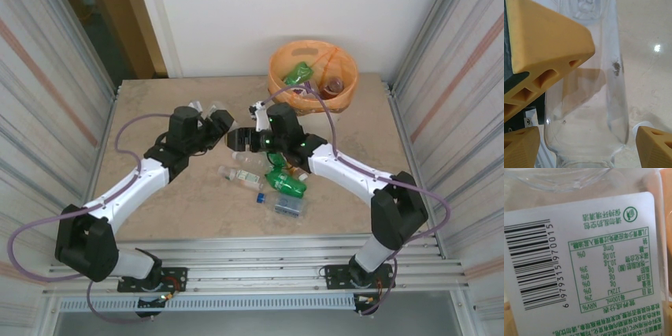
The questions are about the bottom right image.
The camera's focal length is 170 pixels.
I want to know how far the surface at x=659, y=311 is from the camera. About 0.066 m
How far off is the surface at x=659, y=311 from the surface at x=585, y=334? About 0.030 m
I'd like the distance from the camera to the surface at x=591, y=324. About 0.061 m
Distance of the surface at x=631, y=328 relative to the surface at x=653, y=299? About 0.013 m
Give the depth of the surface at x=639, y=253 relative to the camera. About 0.061 m
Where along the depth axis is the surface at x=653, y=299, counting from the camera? About 0.066 m
